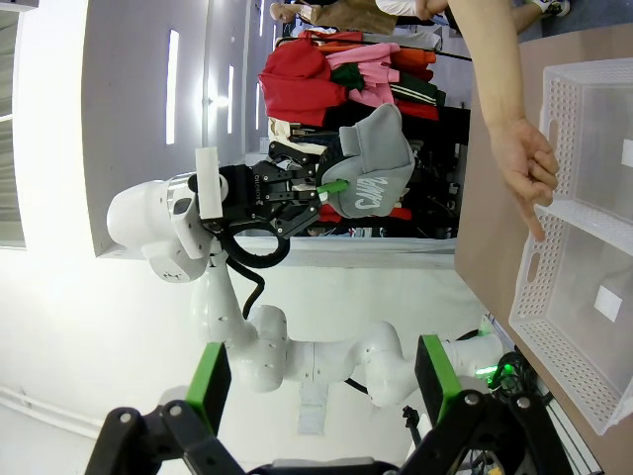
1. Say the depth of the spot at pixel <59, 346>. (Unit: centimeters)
217.0
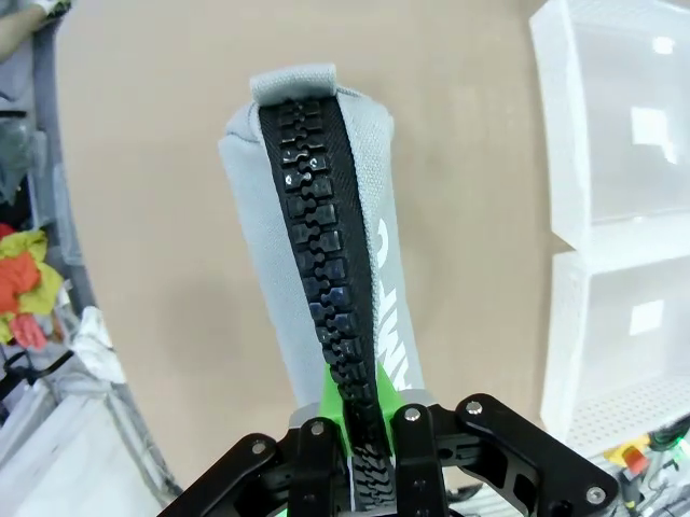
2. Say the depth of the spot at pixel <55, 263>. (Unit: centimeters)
120.1
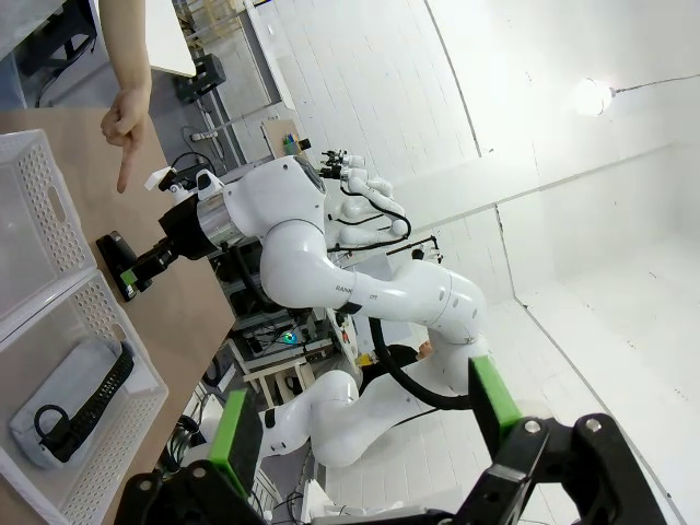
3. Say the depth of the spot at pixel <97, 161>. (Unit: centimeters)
61.0
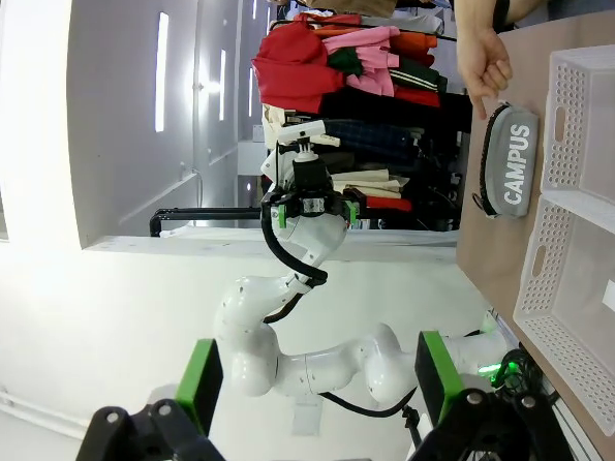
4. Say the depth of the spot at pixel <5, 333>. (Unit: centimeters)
218.3
